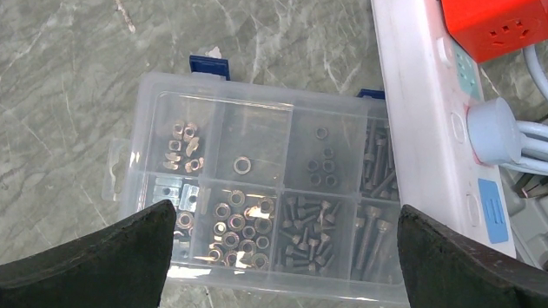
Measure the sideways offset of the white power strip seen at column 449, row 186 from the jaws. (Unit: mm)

73 mm right

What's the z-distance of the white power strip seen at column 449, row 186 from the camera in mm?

approximately 168 mm

